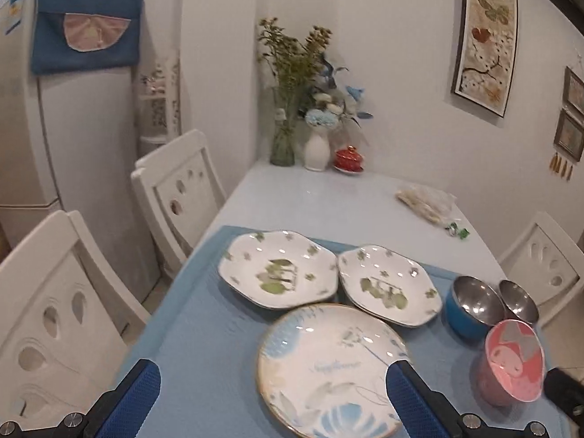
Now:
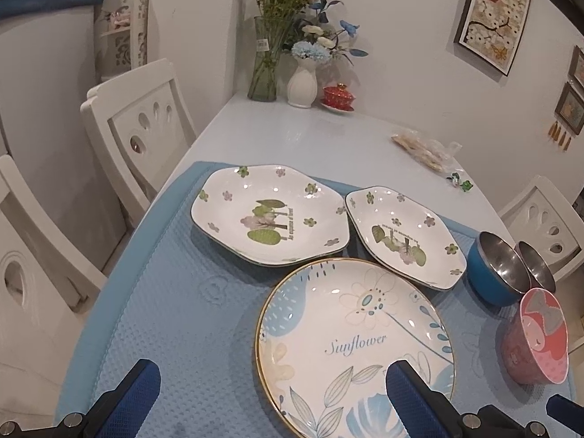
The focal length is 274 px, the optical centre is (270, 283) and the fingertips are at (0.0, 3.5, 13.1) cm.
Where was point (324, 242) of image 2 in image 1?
[317, 292]
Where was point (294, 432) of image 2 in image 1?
[281, 421]
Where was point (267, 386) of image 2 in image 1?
[264, 389]
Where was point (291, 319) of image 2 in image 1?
[286, 346]
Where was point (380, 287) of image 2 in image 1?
[359, 326]
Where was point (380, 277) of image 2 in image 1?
[360, 318]
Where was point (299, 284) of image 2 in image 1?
[294, 322]
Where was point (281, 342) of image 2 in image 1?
[277, 361]
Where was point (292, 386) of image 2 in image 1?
[282, 391]
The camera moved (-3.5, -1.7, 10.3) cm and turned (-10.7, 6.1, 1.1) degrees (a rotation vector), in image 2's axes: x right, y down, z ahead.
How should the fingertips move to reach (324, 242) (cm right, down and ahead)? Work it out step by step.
Same point in image 1: (317, 292)
Lens distortion: small
With the camera's turn undone = (317, 292) rotated by (10.7, -6.1, -1.1) degrees = (287, 240)
Parallax in x = 287 − 324 = -37 px
Pixels from centre = 287 − 270 = 17 px
Depth = (focal length × move right − pixels from centre × move ahead) / parallax = (274 × (-3.5) − 17 × 10.3) / (-37) = (-959 − 175.1) / (-37) = -1134.1 / (-37) = 30.7 cm
Right of the camera = (x − centre x) × depth / focal length = (324 − 270) × 30.7 / 274 = 6.1 cm
Down from the camera = (y − centre y) × depth / focal length = (242 − 283) × 30.7 / 274 = -4.6 cm
Offset = (right, down, depth) − fingertips = (6.1, -4.6, 30.7) − (0.0, 3.5, 13.1) = (6.1, -8.1, 17.6) cm
Is that point where the fingertips would close? no
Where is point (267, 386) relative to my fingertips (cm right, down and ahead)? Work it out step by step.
Same point in image 1: (264, 389)
Lens distortion: small
With the camera's turn undone = (264, 389) rotated by (10.7, -6.1, -1.1) degrees = (237, 334)
Parallax in y = 334 − 386 = -52 px
Pixels from centre = 334 − 283 = 51 px
Depth = (focal length × move down − pixels from centre × move ahead) / parallax = (274 × (-1.7) − 51 × 10.3) / (-52) = (-465.8 − 525.3) / (-52) = -991.1 / (-52) = 19.1 cm
Right of the camera ≈ -0.2 cm
Down from the camera ≈ 7.6 cm
Offset = (right, down, depth) − fingertips = (-0.2, 7.6, 19.1) − (0.0, 3.5, 13.1) = (-0.2, 4.1, 6.0) cm
Is that point where the fingertips would close? no
